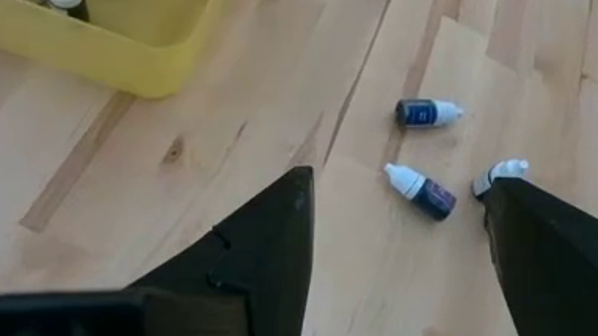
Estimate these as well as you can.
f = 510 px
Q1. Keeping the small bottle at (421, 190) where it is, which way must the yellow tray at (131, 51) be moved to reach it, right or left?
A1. right

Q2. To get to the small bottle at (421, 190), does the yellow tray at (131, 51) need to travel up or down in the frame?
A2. down

